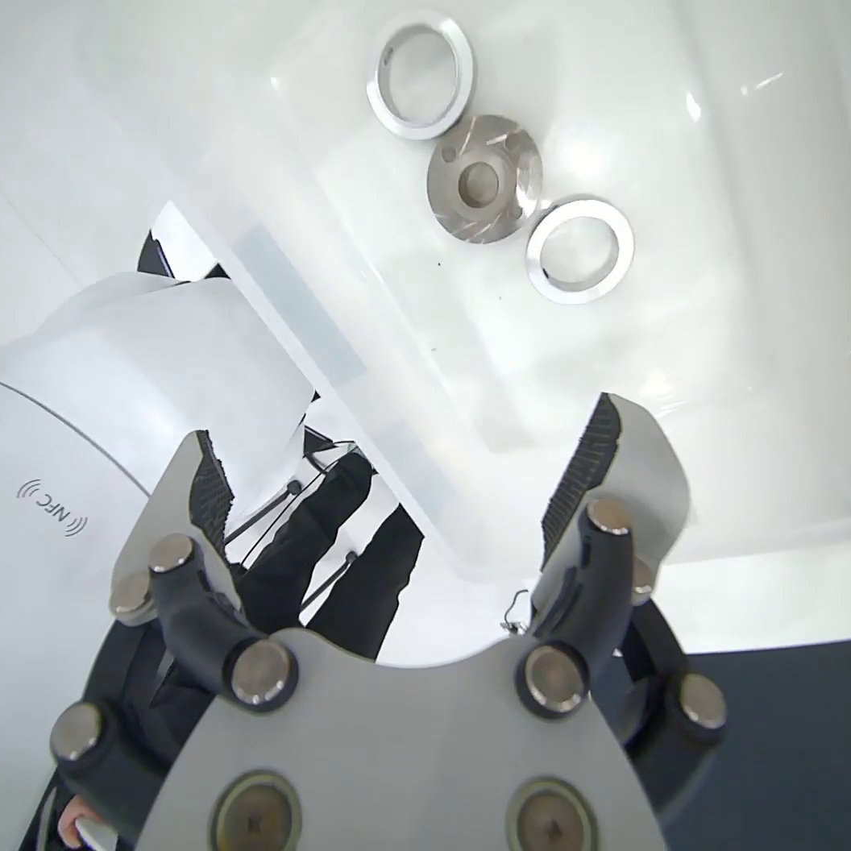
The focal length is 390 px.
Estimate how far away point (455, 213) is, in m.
0.18
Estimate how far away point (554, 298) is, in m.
0.20
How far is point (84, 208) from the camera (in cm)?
110.1
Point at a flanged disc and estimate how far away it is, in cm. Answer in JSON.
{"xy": [486, 190], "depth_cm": 17.5}
